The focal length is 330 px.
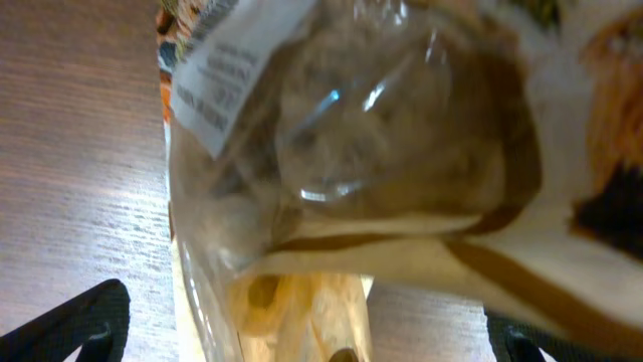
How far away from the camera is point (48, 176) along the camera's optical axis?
12.8 centimetres

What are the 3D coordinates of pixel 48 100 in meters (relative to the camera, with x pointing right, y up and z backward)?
(-0.097, 0.029, -0.114)

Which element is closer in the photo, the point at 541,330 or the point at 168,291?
the point at 541,330

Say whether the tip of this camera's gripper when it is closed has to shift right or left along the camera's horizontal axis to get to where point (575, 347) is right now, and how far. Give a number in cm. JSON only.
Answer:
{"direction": "right", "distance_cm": 5.3}

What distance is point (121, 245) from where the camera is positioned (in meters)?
0.137

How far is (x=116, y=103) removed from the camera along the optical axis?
112 millimetres

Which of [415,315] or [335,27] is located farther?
[415,315]

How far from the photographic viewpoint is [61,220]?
13.6 centimetres

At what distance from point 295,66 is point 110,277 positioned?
145mm

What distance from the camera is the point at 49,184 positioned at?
129mm

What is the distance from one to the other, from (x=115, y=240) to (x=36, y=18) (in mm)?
84

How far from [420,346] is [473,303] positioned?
0.032m

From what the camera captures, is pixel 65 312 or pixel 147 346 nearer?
pixel 65 312

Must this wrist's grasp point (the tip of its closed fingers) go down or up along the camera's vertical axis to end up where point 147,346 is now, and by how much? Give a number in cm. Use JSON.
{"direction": "down", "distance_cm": 4.8}

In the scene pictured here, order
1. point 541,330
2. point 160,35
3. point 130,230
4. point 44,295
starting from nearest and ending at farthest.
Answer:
1. point 541,330
2. point 160,35
3. point 130,230
4. point 44,295

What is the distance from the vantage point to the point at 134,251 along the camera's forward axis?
0.452 ft

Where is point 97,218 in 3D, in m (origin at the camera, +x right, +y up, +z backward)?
(-0.092, -0.015, -0.133)

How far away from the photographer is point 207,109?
62 mm

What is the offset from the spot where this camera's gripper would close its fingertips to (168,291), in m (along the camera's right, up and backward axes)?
(-0.068, -0.015, -0.049)

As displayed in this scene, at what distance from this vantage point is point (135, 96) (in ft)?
0.362

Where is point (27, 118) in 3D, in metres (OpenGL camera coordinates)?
(-0.108, 0.023, -0.118)

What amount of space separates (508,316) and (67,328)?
0.333 feet

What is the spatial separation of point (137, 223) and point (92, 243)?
26mm

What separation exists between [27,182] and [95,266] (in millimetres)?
44

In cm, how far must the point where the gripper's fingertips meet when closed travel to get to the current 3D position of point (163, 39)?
9.1

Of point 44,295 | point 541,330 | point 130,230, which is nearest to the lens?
point 541,330

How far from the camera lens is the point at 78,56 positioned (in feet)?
0.352
